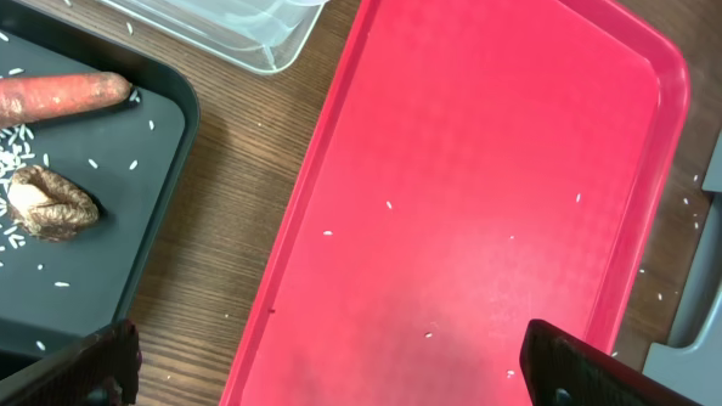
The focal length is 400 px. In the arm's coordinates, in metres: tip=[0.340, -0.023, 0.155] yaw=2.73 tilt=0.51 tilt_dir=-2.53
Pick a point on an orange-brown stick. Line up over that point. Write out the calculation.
Orange-brown stick: at (34, 96)
Going straight down, the gripper lands at: (259, 245)
Offset right in the picture: about -0.115 m
Offset up in the picture: about 0.082 m
Picture right, in the arm's axes = (cos(yaw), sin(yaw)) = (cos(2.73), sin(2.73)) = (-0.916, 0.400)
Picture up, in the arm's axes = (-sin(yaw), cos(yaw)) = (-0.400, -0.916)
Move = offset right * picture right + offset up * picture up = -0.115 * (-0.916, 0.400) + 0.082 * (-0.400, -0.916) = (0.073, -0.121) m
New position = tip + move = (0.340, -0.023) + (0.073, -0.121) = (0.413, -0.144) m
Distance to move = sqrt(0.073^2 + (-0.121)^2) = 0.141 m
Lined up to begin with (within 0.02 m)? 0.141 >= 0.02, so no
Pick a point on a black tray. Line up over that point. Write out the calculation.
Black tray: at (127, 235)
Going straight down, the gripper lands at: (259, 245)
Offset right in the picture: about -0.078 m
Offset up in the picture: about 0.009 m
Picture right, in the arm's axes = (cos(yaw), sin(yaw)) = (cos(2.73), sin(2.73)) = (-0.916, 0.400)
Picture up, in the arm's axes = (-sin(yaw), cos(yaw)) = (-0.400, -0.916)
Move = offset right * picture right + offset up * picture up = -0.078 * (-0.916, 0.400) + 0.009 * (-0.400, -0.916) = (0.068, -0.039) m
New position = tip + move = (0.340, -0.023) + (0.068, -0.039) = (0.408, -0.062) m
Distance to move = sqrt(0.068^2 + (-0.039)^2) = 0.078 m
Lined up to begin with (within 0.02 m)? 0.078 >= 0.02, so no
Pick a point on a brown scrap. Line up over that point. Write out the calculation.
Brown scrap: at (54, 202)
Going straight down, the gripper lands at: (259, 245)
Offset right in the picture: about -0.104 m
Offset up in the picture: about 0.029 m
Picture right, in the arm's axes = (cos(yaw), sin(yaw)) = (cos(2.73), sin(2.73)) = (-0.916, 0.400)
Picture up, in the arm's axes = (-sin(yaw), cos(yaw)) = (-0.400, -0.916)
Move = offset right * picture right + offset up * picture up = -0.104 * (-0.916, 0.400) + 0.029 * (-0.400, -0.916) = (0.084, -0.068) m
New position = tip + move = (0.340, -0.023) + (0.084, -0.068) = (0.424, -0.091) m
Distance to move = sqrt(0.084^2 + (-0.068)^2) = 0.108 m
Lined up to begin with (within 0.02 m)? 0.108 >= 0.02, so no
